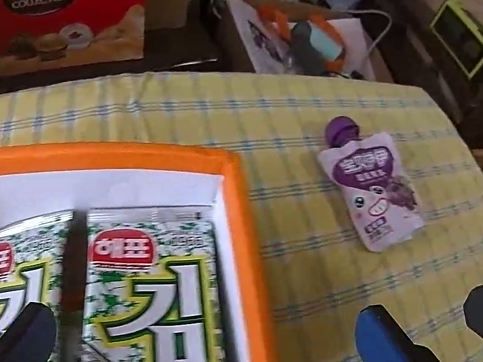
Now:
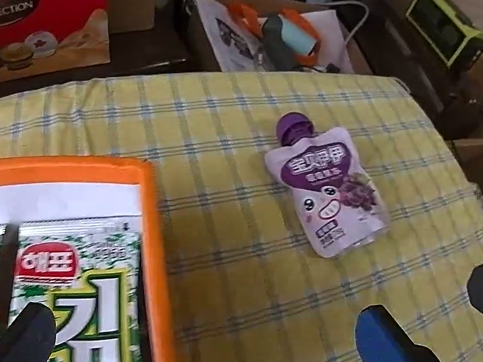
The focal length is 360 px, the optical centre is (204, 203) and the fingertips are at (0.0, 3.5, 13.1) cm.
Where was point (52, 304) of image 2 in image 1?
[131, 290]
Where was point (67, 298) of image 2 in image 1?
[146, 284]
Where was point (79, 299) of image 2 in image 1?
[158, 285]
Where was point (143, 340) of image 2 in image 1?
[225, 324]
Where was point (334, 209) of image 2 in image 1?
[382, 207]
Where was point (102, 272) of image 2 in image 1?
[180, 259]
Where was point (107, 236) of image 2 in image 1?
[181, 225]
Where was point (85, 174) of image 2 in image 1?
[166, 161]
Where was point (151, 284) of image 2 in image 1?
[238, 270]
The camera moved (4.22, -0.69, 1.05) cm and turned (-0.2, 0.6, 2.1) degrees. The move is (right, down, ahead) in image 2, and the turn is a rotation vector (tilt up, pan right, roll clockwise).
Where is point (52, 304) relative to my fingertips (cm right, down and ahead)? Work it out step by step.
In image 1: (131, 290)
Lens distortion: too large to triangulate
Estimated depth ≈ 17.6 cm
Right of the camera ≈ -8.2 cm
Down from the camera ≈ 5.5 cm
From the fingertips = (right, down, depth) − fingertips = (-8.2, 5.5, 17.6) − (0.0, 3.5, 13.1) = (-8.2, 2.0, 4.5) cm
Between the fingers? no
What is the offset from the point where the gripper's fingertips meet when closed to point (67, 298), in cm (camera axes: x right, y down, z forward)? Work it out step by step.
In image 1: (146, 284)
Lens distortion: too large to triangulate
Estimated depth ≈ 18.0 cm
Right of the camera ≈ -7.4 cm
Down from the camera ≈ 5.2 cm
From the fingertips = (right, down, depth) − fingertips = (-7.4, 5.2, 18.0) − (0.0, 3.5, 13.1) = (-7.4, 1.7, 4.9) cm
Between the fingers? no
